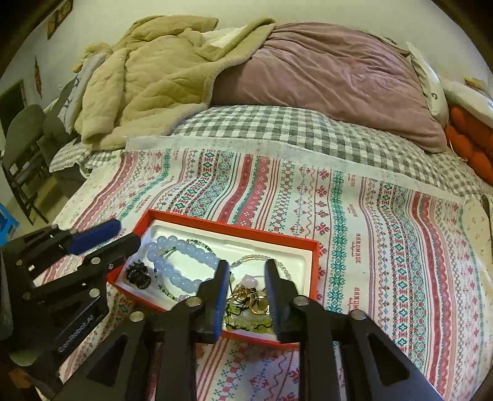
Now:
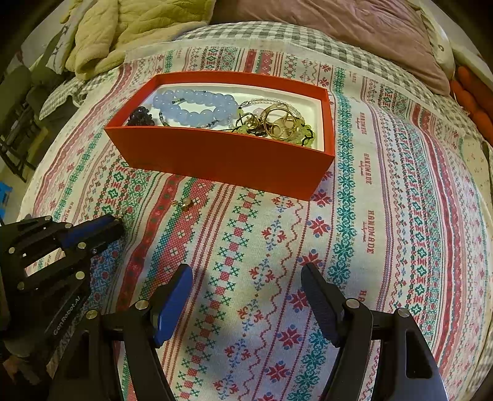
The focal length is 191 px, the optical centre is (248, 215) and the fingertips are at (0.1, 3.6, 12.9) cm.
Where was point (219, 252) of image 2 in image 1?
[217, 384]
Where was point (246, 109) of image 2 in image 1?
[237, 271]
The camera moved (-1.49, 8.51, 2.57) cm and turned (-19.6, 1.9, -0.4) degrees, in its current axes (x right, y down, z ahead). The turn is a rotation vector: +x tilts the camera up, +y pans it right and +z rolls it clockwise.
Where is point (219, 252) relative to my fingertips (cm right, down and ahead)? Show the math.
In image 1: (217, 384)
Lens distortion: too large to triangulate
Depth ≈ 13.6 cm
Right of the camera = (x − centre x) × depth ÷ focal length = (219 − 248) × 13.6 ÷ 191 = -2.1 cm
Down from the camera = (y − centre y) × depth ÷ focal length = (252 − 215) × 13.6 ÷ 191 = 2.6 cm
From the fingertips = (right, down, depth) − fingertips = (-2.1, 2.6, 13.6) − (0.1, 3.6, 12.9) = (-2.2, -1.0, 0.7) cm
Between the fingers? maybe
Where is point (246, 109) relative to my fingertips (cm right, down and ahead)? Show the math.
In image 1: (237, 271)
Lens distortion: too large to triangulate
Depth ≈ 14.9 cm
Right of the camera ≈ -0.1 cm
Down from the camera ≈ -9.3 cm
From the fingertips = (right, down, depth) − fingertips = (-0.1, -9.3, 14.9) − (0.1, 3.6, 12.9) = (-0.2, -12.9, 2.0) cm
Between the fingers? no
